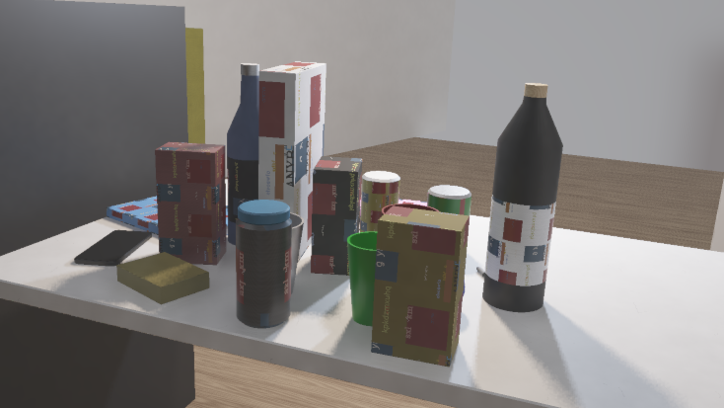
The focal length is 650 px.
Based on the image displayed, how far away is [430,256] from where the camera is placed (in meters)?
0.724

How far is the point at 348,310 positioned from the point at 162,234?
1.083 ft

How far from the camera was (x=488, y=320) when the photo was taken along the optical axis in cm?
87.2

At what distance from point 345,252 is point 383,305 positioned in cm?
24.3

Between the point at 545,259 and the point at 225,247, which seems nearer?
the point at 545,259

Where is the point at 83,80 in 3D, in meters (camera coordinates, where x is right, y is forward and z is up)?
(-0.519, 1.225, 0.230)

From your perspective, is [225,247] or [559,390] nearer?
[559,390]

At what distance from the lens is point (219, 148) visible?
3.282 ft

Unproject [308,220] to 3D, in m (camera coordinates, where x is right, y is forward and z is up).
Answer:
(-0.090, 1.095, -0.028)

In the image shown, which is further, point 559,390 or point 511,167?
point 511,167

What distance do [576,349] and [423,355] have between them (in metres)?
0.201

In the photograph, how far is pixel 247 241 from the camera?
0.793 m

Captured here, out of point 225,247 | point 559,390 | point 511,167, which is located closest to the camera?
point 559,390

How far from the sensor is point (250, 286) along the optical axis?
0.808m

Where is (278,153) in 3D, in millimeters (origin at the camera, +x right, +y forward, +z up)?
(-123, 965, 75)

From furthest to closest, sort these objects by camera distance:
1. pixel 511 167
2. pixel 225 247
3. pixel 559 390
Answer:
pixel 225 247
pixel 511 167
pixel 559 390

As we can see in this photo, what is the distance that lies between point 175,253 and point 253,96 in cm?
27.8

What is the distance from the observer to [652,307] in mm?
931

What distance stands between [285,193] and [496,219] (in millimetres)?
316

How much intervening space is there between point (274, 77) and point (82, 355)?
2.503 ft

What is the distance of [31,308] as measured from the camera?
3.912 ft

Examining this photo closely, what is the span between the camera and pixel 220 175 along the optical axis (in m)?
1.011

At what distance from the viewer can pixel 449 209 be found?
3.483 feet
